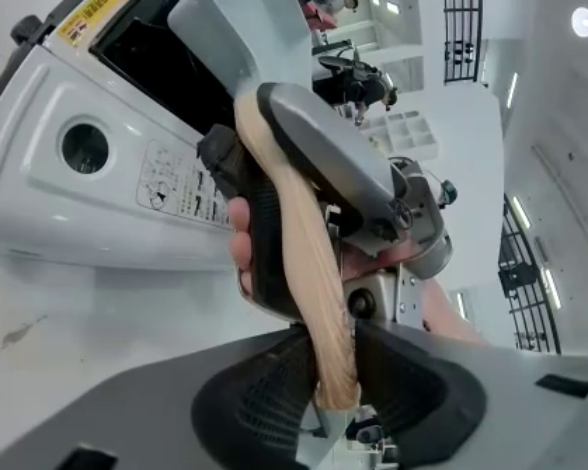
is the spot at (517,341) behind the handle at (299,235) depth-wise Yes.
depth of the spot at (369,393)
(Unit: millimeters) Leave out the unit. 87
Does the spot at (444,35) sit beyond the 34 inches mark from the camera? Yes.
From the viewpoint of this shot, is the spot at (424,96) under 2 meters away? No.
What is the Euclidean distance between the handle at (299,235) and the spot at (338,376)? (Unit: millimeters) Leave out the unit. 72
